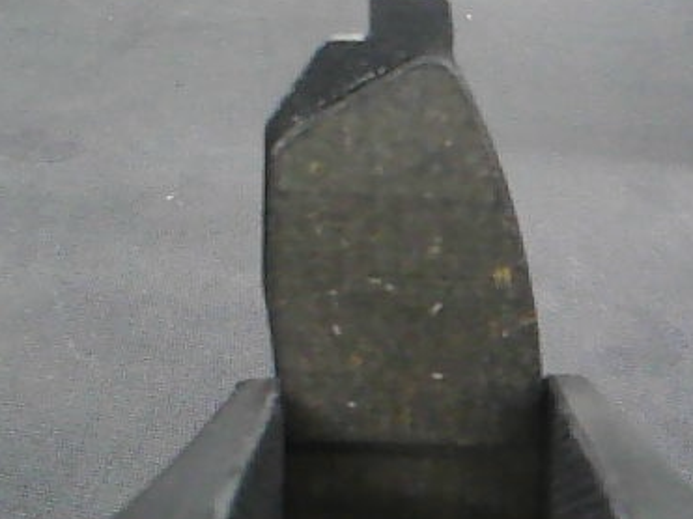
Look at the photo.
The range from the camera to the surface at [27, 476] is 43.1 cm.
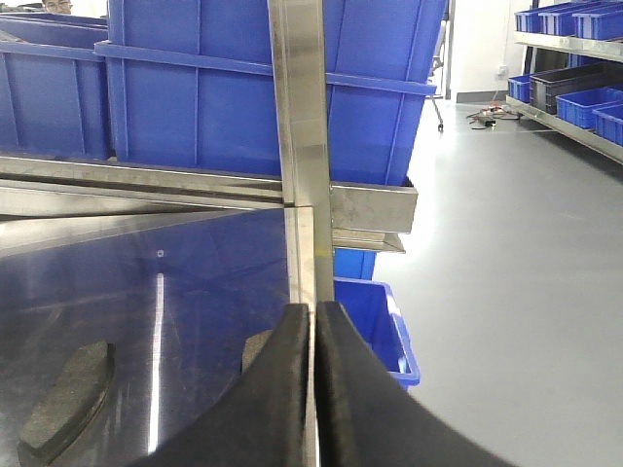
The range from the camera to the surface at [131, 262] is 51.2 cm.
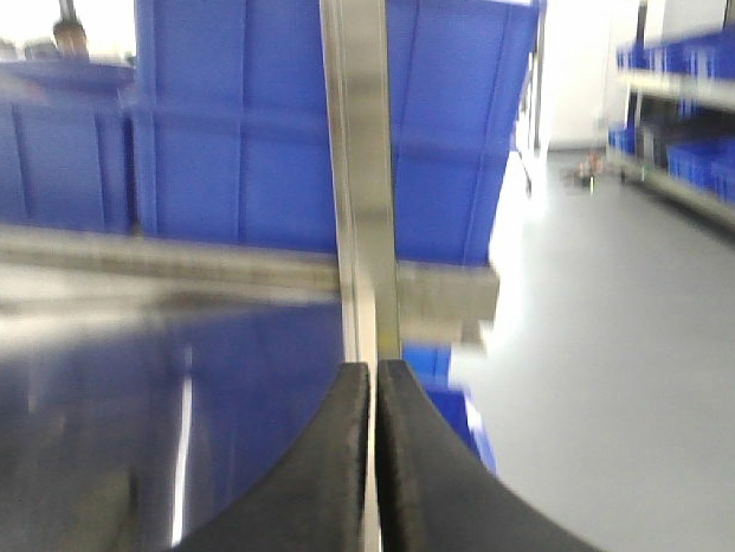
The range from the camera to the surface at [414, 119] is 67.6 cm.
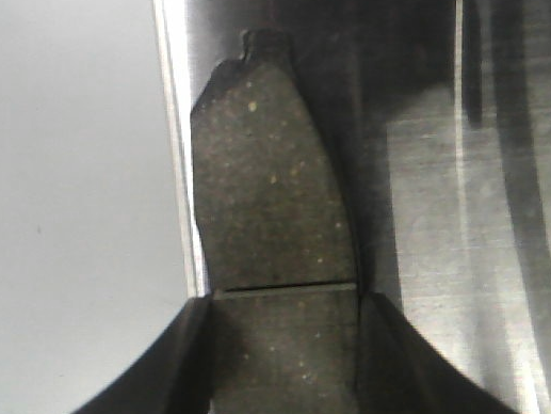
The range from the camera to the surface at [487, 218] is 12.6 cm.
